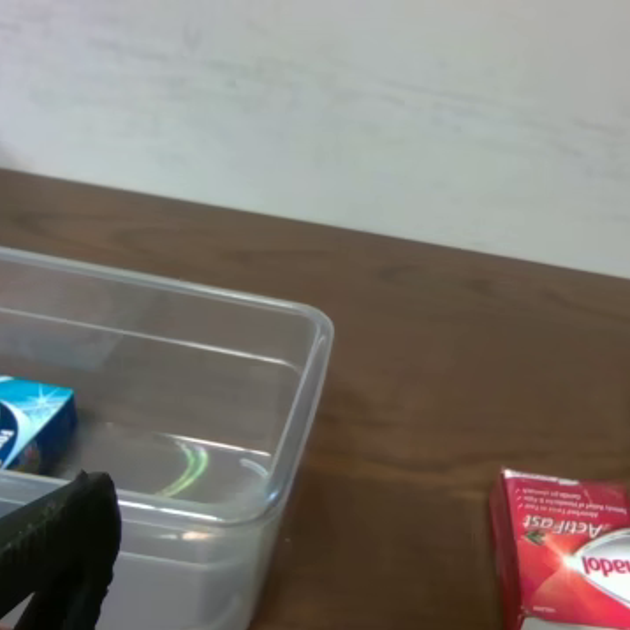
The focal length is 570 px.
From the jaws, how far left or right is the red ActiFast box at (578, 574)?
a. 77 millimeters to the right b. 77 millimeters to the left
a.
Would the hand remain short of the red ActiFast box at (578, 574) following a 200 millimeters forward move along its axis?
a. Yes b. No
b.
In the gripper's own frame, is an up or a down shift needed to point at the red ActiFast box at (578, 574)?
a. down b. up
a.
